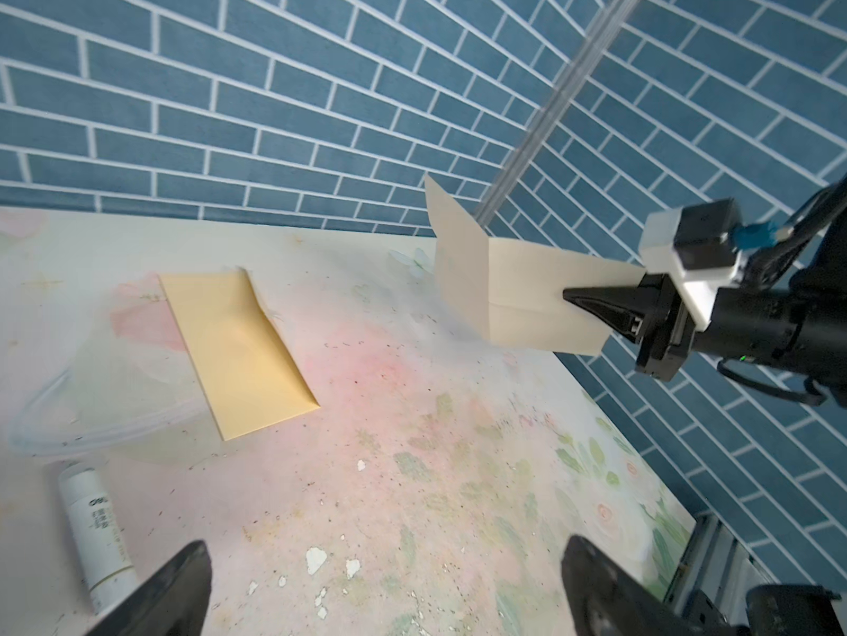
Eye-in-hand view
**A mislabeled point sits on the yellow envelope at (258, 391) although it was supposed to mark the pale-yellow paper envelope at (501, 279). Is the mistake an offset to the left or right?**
left

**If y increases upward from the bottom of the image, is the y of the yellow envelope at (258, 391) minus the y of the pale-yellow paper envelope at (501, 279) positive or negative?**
negative

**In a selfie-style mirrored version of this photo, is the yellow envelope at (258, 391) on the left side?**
no

